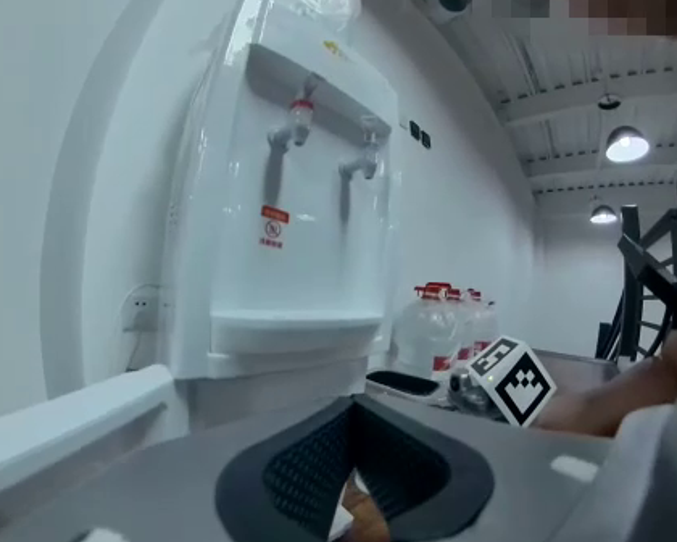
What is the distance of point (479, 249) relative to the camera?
1914 mm

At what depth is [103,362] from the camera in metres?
0.376

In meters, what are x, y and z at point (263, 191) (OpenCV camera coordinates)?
(-0.081, -0.090, 0.253)

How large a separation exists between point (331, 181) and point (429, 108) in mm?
1593

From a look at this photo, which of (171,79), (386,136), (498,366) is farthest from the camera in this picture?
(171,79)

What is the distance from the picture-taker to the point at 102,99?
30.6 cm

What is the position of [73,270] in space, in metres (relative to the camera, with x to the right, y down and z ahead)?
(-0.561, -0.006, 0.334)

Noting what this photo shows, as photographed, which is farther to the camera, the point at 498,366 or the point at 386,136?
the point at 386,136

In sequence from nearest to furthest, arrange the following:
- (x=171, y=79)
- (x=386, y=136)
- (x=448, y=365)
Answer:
(x=386, y=136)
(x=171, y=79)
(x=448, y=365)

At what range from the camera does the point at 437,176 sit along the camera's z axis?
1.436 meters

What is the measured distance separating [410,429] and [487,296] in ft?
7.876

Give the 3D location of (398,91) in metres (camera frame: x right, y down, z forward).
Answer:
(0.374, -1.006, 1.207)

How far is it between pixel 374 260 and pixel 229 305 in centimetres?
22.3

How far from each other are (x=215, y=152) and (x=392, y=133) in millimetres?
298

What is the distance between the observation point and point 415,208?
124.0cm

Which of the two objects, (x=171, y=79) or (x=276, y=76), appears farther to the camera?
(x=171, y=79)

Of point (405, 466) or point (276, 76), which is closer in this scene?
point (405, 466)

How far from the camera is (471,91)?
212.1 cm

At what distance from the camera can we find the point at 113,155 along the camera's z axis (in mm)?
395

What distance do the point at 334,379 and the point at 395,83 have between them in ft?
5.006

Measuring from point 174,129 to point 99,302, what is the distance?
476mm

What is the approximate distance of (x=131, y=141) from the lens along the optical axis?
0.421m

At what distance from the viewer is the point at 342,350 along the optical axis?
290 mm
